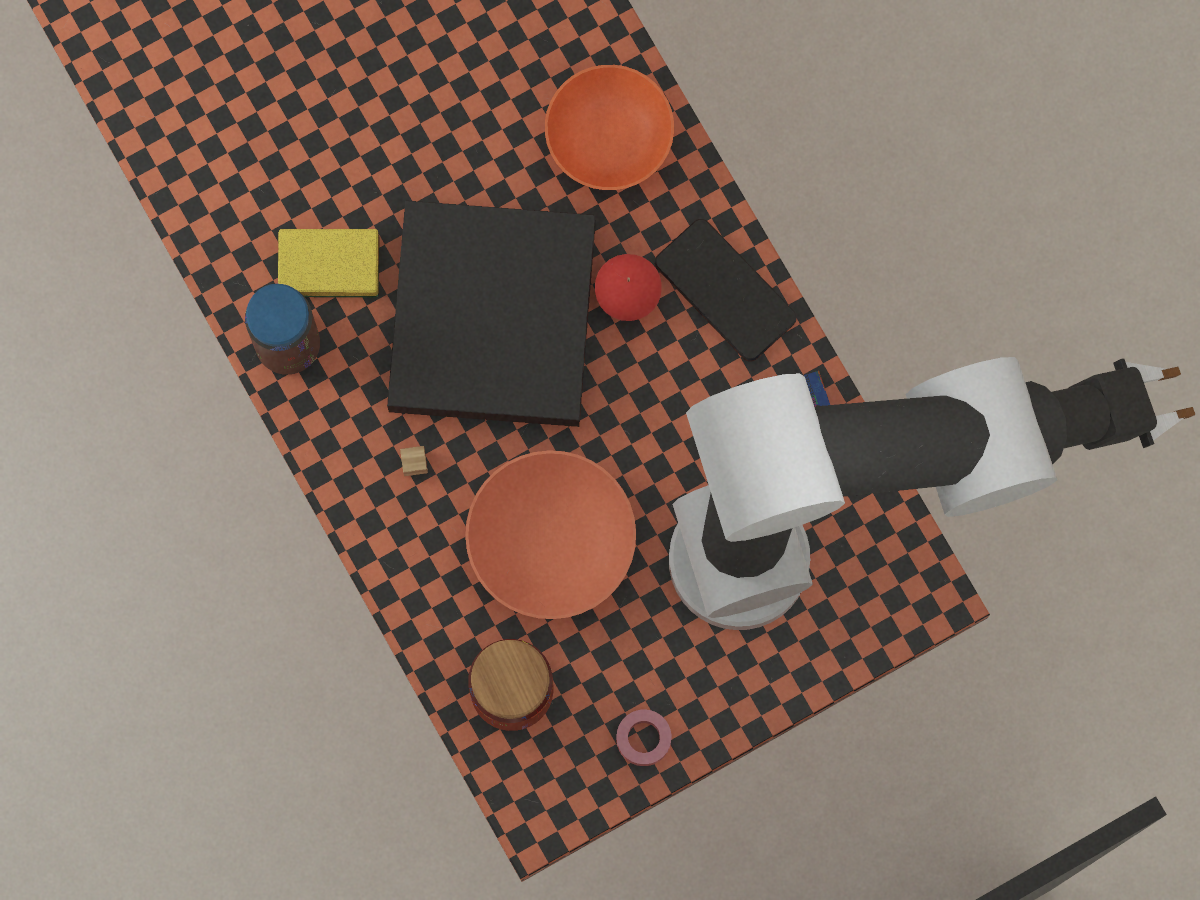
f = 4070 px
Along the optical axis, point <958, 53> is offset behind point <484, 47> by 2.5 ft.
Of point <1055, 487> and the bowl seen at <550, 534>, the one sitting further away is point <1055, 487>.
Relative to the camera, the cube seen at <413, 461> sits at a depth of 13.4 ft.
Between point <868, 834> and the cube seen at <413, 461>, the distance is 3.2 ft.
Going straight from point <1055, 487> to the bowl seen at <550, 534> covers 3.2 ft.
